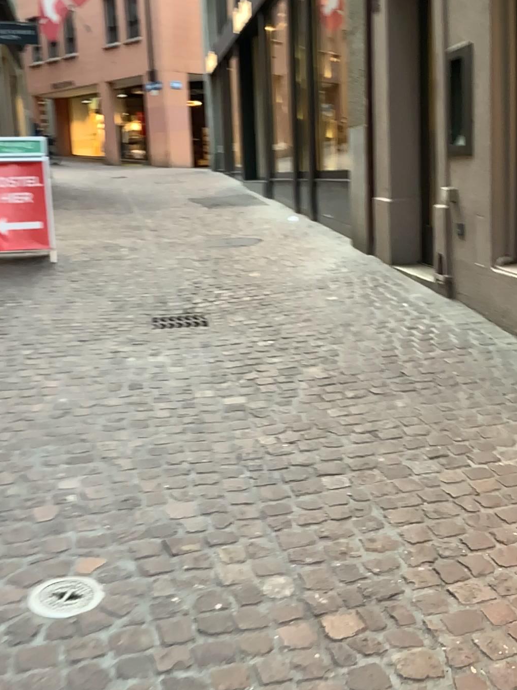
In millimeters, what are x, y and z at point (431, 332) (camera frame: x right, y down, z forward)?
(1013, -71, 4820)

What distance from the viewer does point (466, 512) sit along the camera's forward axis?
270 centimetres

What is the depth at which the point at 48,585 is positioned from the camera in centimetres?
236

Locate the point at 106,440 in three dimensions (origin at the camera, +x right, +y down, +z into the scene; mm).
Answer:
(-634, 395, 3416)

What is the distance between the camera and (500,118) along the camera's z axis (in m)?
4.59

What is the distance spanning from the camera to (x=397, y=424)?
3483 mm

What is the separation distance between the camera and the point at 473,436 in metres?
3.31

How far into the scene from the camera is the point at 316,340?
4730 mm

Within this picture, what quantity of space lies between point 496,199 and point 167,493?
280 cm

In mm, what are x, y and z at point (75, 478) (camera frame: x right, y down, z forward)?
(-681, 496, 3059)

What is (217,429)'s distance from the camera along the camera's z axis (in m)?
3.53

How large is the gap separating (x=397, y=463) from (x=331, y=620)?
3.32 feet

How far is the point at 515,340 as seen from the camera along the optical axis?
4611 millimetres

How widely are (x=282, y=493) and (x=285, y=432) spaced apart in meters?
0.56

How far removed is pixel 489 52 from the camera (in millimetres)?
4530

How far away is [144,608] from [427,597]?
0.77m
